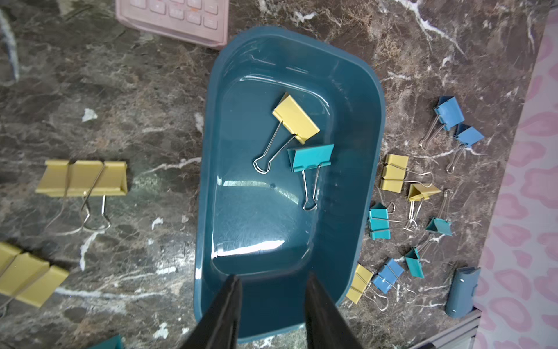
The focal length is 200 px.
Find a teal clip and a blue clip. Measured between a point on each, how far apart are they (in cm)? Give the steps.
Teal clip: at (413, 259), depth ≈ 34.5 cm
Blue clip: at (384, 279), depth ≈ 32.8 cm
Offset in the image plane ≈ 6.6 cm
Depth offset = 34.5 - 32.8 = 1.7 cm
Distance = sqrt(offset in the image plane^2 + depth offset^2) = sqrt(6.6^2 + 1.7^2) = 6.8 cm
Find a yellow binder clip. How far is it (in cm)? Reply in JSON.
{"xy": [293, 118], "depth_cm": 20.9}
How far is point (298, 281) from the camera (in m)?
0.24
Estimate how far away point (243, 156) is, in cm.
20.6
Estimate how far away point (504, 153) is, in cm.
42.4
